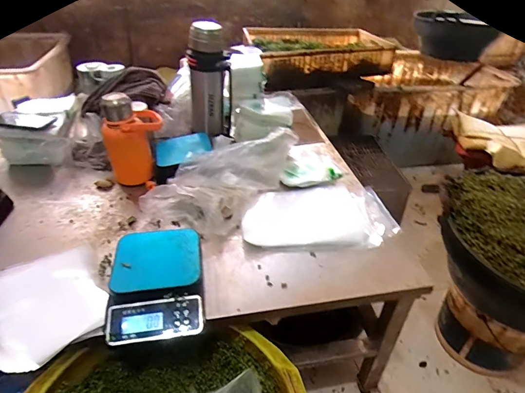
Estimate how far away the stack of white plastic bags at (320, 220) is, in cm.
81.8
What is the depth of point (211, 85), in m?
0.95
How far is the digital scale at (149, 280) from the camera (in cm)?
61.5
